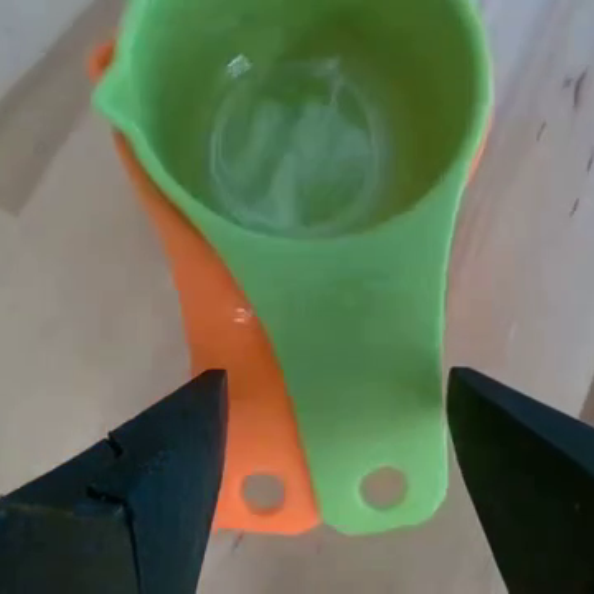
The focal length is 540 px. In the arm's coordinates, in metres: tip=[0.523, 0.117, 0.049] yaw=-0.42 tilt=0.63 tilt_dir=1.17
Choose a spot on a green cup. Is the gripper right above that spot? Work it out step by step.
Green cup: pixel (296, 108)
Spot straight below the gripper: (345, 390)
Error right in the image ~ -0.011 m
Error up in the image ~ 0.086 m
Image right, in the arm's axes = (cos(yaw), sin(yaw)) = (cos(-0.42), sin(-0.42)) = (0.913, -0.408)
Image up, in the arm's axes = (-sin(yaw), cos(yaw)) = (0.408, 0.913)
Move = error right * image right + error up * image up = -0.011 * (0.913, -0.408) + 0.086 * (0.408, 0.913) = (0.025, 0.083) m
New position = tip + move = (0.523, 0.117) + (0.025, 0.083) = (0.548, 0.200) m
Length of the move = sqrt(0.025**2 + 0.083**2) = 0.087 m
Lined up (within 0.02 m)? 0.087 >= 0.02, so no
